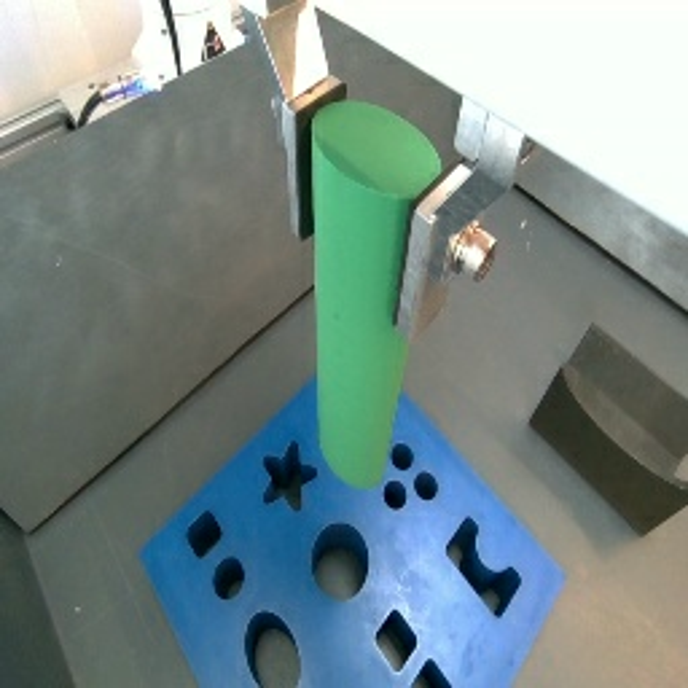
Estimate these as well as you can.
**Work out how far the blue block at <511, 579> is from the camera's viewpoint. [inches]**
Its depth is about 12.4in.

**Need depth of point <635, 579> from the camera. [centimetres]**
Somewhere near 35.3cm.

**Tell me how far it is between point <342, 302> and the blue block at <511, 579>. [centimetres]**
That's roughly 25.9cm.

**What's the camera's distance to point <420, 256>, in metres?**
0.117m from the camera.

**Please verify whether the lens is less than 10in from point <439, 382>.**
No.

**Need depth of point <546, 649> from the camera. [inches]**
I'd say 12.9in.

